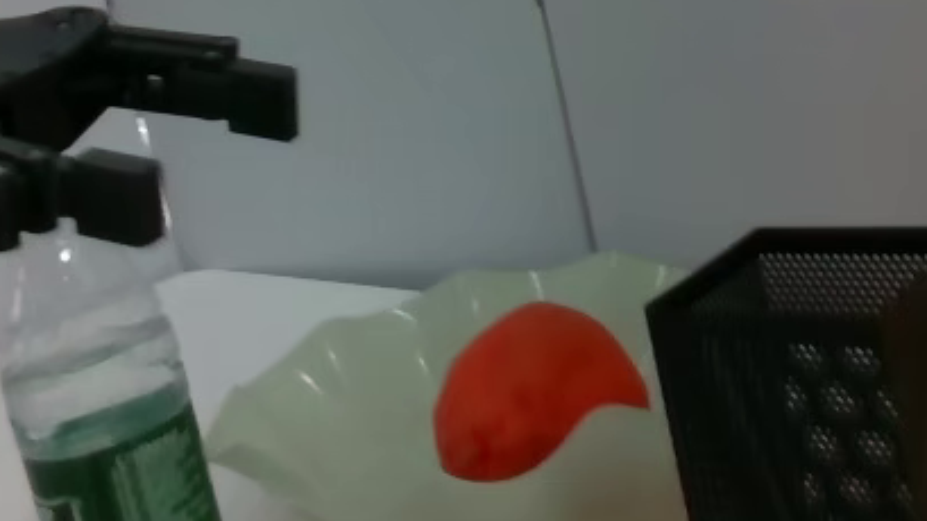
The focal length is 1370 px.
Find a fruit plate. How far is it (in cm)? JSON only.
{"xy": [336, 431], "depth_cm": 59.0}
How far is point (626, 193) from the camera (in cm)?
74.0
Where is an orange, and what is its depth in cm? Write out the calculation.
Pixel: (533, 386)
Endpoints: (436, 435), (616, 340)
Size in pixels = sqrt((616 - 436)^2 + (435 - 340)^2) = 204 px
Real size: about 7.7 cm
Distance from the camera = focal length * real size / size in pixels = 1370 * 7.7 / 204 = 51.7 cm
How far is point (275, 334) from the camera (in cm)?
82.7
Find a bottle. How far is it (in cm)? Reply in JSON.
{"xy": [109, 454], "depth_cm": 46.1}
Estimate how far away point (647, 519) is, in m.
0.491
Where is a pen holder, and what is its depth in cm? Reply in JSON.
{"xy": [837, 408], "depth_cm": 36.5}
